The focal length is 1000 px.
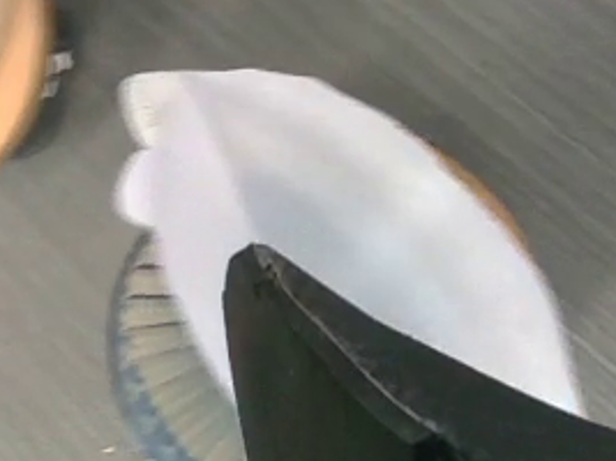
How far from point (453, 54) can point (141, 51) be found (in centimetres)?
12.3

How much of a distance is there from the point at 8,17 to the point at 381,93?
0.490ft

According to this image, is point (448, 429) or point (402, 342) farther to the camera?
point (402, 342)

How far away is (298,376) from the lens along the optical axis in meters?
0.112

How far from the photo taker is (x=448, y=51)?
39.6 cm

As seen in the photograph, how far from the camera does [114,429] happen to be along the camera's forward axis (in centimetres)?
42.8

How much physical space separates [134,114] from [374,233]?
2.44 inches

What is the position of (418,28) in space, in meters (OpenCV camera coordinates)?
(0.040, -0.077, 0.397)

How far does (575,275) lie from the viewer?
1.296 ft

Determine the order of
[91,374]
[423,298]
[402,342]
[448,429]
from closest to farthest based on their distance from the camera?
[448,429], [402,342], [423,298], [91,374]

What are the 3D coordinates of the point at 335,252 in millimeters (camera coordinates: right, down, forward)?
(5, 5, 233)

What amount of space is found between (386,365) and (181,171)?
144 millimetres

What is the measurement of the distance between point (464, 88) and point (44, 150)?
173 millimetres

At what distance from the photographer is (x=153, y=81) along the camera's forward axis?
9.23 inches

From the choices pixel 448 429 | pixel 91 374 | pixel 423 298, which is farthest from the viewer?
pixel 91 374

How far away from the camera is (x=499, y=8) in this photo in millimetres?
392

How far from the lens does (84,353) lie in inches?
16.82

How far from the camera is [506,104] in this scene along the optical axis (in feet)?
1.293

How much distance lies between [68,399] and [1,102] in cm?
15.6

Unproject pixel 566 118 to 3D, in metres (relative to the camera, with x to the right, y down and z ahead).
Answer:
(0.089, -0.041, 0.391)

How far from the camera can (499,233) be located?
22.1 centimetres

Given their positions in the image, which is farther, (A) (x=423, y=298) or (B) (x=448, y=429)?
(A) (x=423, y=298)
